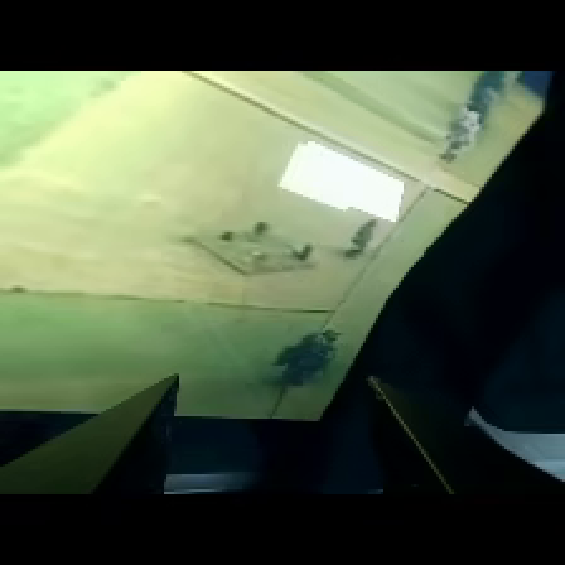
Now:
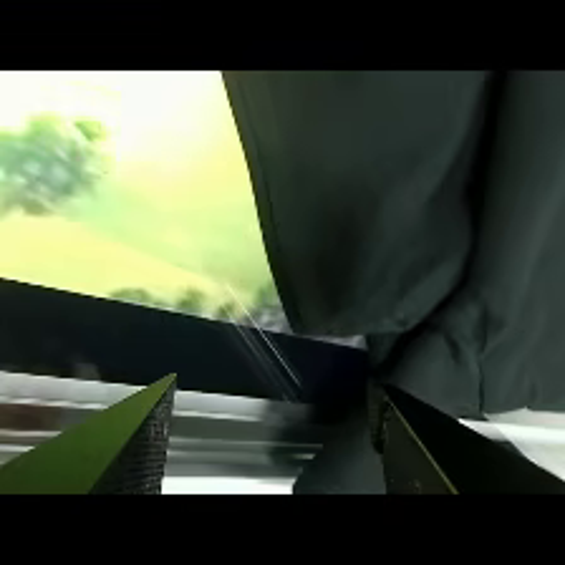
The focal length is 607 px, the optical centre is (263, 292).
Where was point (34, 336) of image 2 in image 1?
[28, 444]
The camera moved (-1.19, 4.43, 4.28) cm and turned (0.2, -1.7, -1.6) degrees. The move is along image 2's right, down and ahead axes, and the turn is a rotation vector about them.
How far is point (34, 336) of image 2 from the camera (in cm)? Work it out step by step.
Same point in image 1: (28, 444)
Lens distortion: small
With the camera's turn undone = (28, 444) rotated by (-0.2, 1.7, 1.6) degrees = (44, 438)
Disparity in y = 438 - 336 = 102 px
Pixels from centre = 438 - 292 = 146 px
Depth = (focal length * move down - pixels from centre * move ahead) / disparity = (607 * 4.43 - 146 * 4.28) / 102 = (2689.01 - 624.88) / 102 = 2064.13 / 102 = 20.2 cm
